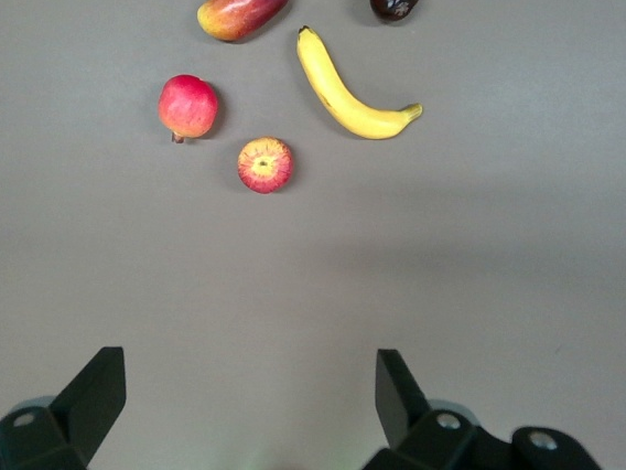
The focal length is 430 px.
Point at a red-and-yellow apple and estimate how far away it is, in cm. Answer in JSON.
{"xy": [265, 164], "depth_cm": 54.0}
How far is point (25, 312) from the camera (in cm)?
67.3
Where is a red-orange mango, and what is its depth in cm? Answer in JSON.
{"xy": [243, 2], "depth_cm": 52.2}
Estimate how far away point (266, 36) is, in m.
0.576
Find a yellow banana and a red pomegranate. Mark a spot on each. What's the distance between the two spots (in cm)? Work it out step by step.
Yellow banana: at (345, 100), depth ≈ 54.9 cm
Red pomegranate: at (187, 106), depth ≈ 52.9 cm
Difference across the image ≈ 19.9 cm
Depth difference = 54.9 - 52.9 = 2.0 cm
Straight-line distance = sqrt(difference across the image^2 + depth difference^2) = sqrt(19.9^2 + 2.0^2) = 20.0 cm
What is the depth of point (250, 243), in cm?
62.8
